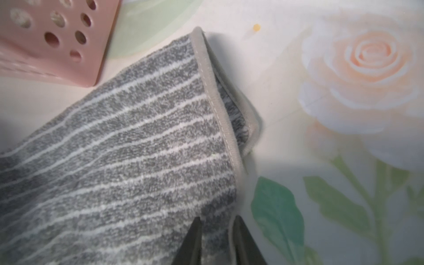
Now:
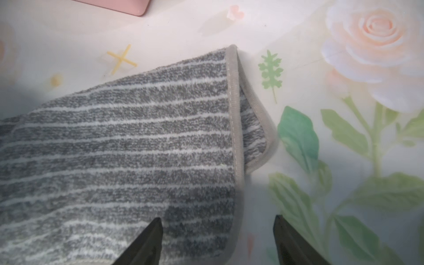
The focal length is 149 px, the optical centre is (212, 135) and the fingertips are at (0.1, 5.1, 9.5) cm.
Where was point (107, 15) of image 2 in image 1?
[61, 90]
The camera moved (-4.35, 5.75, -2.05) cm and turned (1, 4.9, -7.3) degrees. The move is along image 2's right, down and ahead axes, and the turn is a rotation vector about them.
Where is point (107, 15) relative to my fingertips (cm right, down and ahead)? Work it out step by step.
Same point in image 1: (61, 90)
Lens distortion: small
Without the rotation = (61, 90) rotated by (-1, -4.9, 7.3) degrees = (42, 67)
Parallax in x = 42 - 107 = -65 px
Pixels from centre = 42 - 212 = -170 px
Depth = (focal length * move right - pixels from centre * move ahead) / parallax = (149 * (-4.35) - (-170) * (-2.05)) / (-65) = (-648.15 - 348.5) / (-65) = -996.65 / (-65) = 15.3 cm
Right of the camera ≈ -10.9 cm
Down from the camera ≈ -11.6 cm
Offset = (right, down, depth) - fingertips = (-10.9, -11.6, 15.3) - (0.1, 5.1, 9.5) = (-11.0, -16.7, 5.8) cm
Between the fingers? no
